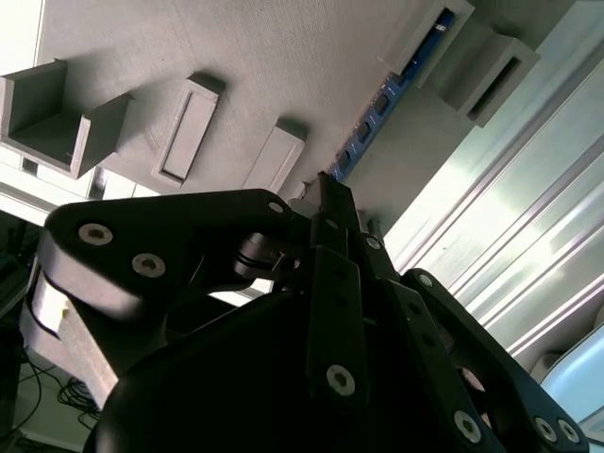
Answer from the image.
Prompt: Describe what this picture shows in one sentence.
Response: A black robot gripper is over a grey surface with several grey holders and a narrow blue circuit board, beside ridged metal framing.

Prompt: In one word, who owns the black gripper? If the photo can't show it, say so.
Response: Unknown

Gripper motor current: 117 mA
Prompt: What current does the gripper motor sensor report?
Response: 117 mA

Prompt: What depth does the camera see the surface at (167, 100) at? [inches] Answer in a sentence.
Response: The camera's distance to the surface at (167, 100) comes out to 7.4 in.

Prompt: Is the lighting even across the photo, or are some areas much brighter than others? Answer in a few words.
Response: Uneven, with some very bright areas

